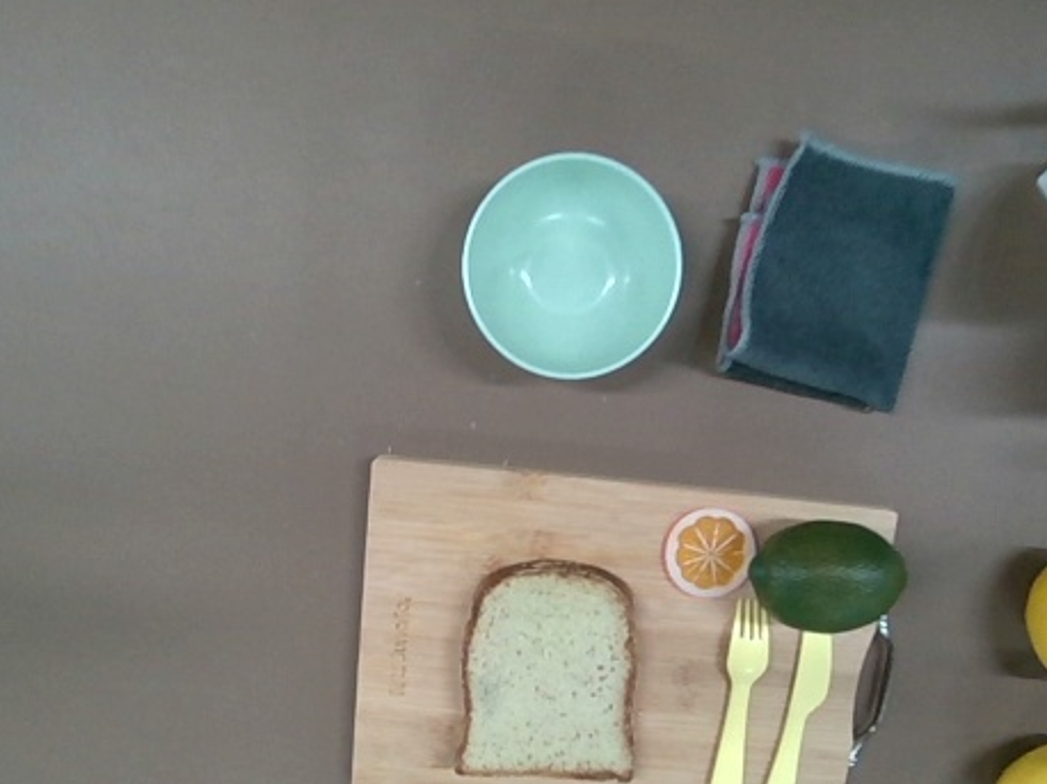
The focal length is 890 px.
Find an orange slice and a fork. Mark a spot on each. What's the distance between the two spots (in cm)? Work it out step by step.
Orange slice: pixel (709, 545), depth: about 54.8 cm
Fork: pixel (750, 620), depth: about 55.6 cm
Difference in the image plane: about 5.5 cm
Depth difference = 55.6 - 54.8 = 0.8 cm
Distance = sqrt(difference in the image plane^2 + depth difference^2) = sqrt(5.5^2 + 0.8^2) = 5.6 cm
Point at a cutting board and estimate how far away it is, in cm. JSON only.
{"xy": [446, 522], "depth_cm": 55.3}
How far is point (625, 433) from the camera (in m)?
0.553
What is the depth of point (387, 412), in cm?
55.2
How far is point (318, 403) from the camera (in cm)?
55.1
